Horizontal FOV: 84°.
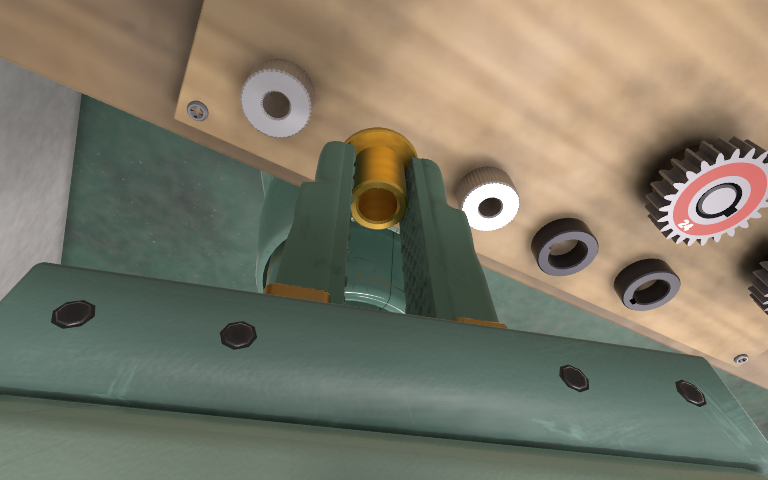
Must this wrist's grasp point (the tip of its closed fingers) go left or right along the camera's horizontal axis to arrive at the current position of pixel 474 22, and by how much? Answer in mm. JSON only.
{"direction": "right", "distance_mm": 38}

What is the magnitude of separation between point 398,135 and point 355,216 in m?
0.033

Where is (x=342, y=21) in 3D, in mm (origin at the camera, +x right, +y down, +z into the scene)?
(-16, -86, 168)

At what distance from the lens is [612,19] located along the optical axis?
0.170 m

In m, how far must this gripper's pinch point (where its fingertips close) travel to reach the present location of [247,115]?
0.064

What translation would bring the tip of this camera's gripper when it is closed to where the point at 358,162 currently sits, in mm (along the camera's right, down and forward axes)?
(-6, -3, -8)

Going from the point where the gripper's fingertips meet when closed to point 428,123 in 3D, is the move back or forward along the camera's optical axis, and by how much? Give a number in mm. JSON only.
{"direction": "forward", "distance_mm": 44}

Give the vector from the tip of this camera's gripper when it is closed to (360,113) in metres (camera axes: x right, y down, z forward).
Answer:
(-0.008, -0.034, 0.040)

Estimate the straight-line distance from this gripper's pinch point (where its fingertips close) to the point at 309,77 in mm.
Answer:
61

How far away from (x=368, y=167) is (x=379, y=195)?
1.7cm

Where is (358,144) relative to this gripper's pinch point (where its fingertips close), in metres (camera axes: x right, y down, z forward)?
(-0.006, -0.010, -0.003)

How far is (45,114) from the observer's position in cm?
92.3

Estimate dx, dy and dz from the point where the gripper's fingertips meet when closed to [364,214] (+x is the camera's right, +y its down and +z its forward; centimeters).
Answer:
(-0.4, 1.4, -1.2)

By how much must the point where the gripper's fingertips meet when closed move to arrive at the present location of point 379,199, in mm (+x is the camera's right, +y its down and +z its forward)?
(1, 9, -1)

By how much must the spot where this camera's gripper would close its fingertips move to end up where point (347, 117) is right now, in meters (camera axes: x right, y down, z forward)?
(-0.014, -0.032, 0.041)

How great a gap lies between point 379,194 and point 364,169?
0.018m

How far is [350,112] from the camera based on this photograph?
0.191 meters

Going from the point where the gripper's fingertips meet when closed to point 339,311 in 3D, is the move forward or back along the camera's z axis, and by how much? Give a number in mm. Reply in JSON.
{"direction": "back", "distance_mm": 85}

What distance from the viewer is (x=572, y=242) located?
0.238 m

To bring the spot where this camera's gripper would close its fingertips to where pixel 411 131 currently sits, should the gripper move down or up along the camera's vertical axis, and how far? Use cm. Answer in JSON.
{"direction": "up", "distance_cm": 2.7}
